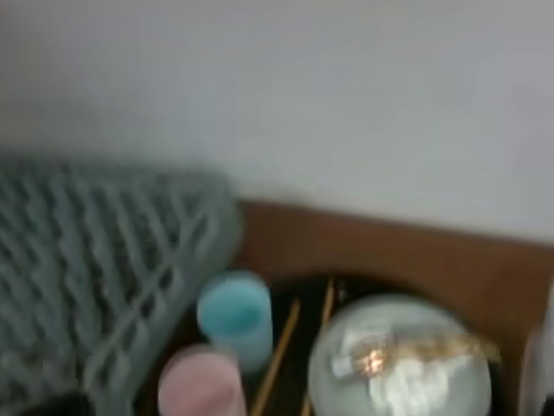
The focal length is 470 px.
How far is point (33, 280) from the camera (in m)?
0.636
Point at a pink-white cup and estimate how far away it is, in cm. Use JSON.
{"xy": [200, 392], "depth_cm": 44.1}
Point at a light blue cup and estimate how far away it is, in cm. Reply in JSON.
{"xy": [233, 306], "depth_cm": 51.0}
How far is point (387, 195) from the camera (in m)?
0.667
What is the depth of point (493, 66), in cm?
50.1
